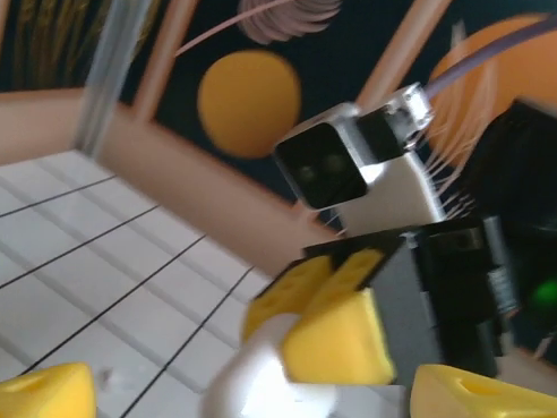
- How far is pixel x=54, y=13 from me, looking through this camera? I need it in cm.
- 62.7 cm
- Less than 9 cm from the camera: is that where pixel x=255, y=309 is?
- no
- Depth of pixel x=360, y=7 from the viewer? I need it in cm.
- 67.7 cm
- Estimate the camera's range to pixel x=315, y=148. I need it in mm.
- 215 mm
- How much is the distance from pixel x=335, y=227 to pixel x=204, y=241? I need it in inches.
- 9.0 in
